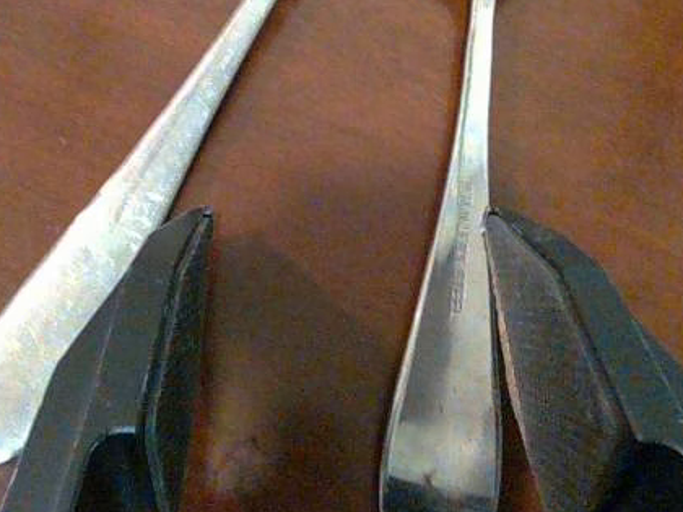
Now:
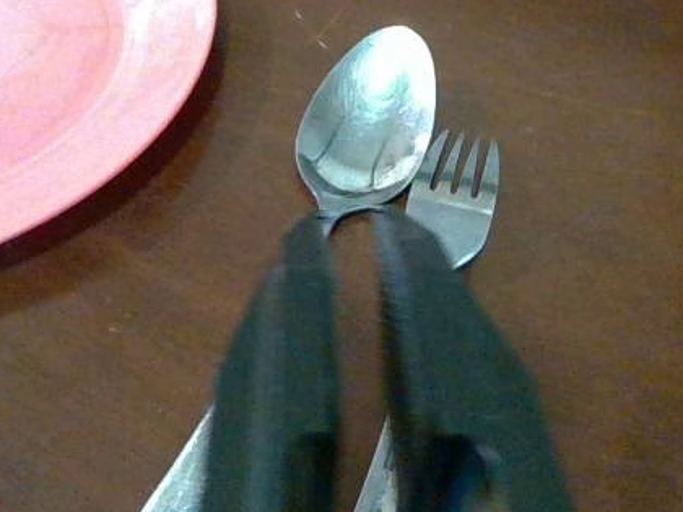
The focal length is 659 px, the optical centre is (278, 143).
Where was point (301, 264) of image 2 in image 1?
on the gripper
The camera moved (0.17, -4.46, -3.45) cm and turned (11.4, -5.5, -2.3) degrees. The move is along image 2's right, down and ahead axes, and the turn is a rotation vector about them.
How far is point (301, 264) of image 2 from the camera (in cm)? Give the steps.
Match in image 1: it moves with the camera, so can't triangulate
Estimated depth ≈ 9.4 cm
